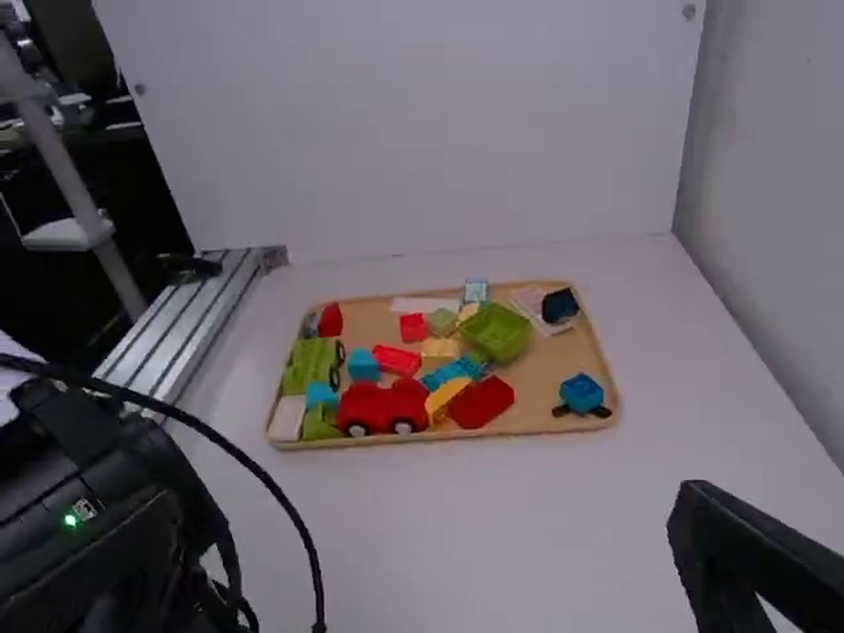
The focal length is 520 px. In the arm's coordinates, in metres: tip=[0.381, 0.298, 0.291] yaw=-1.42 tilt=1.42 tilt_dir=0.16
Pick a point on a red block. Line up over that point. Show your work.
Red block: at (482, 402)
Spot straight below the gripper: below the picture
Offset right in the picture ≈ 0.027 m
Offset up in the picture ≈ 0.336 m
Picture right, in the arm's axes = (cos(yaw), sin(yaw)) = (cos(-1.42), sin(-1.42)) = (0.150, -0.989)
Picture up, in the arm's axes = (-sin(yaw), cos(yaw)) = (0.989, 0.150)
Move = offset right · picture right + offset up · picture up = 0.027 · (0.150, -0.989) + 0.336 · (0.989, 0.150) = (0.336, 0.024) m
Goal = tip + move = (0.381, 0.298) + (0.336, 0.024) = (0.717, 0.322) m
Distance to move = √(0.336² + 0.024²) = 0.337 m
Lined up to begin with (within 0.02 m)? 0.337 ≥ 0.02, so no
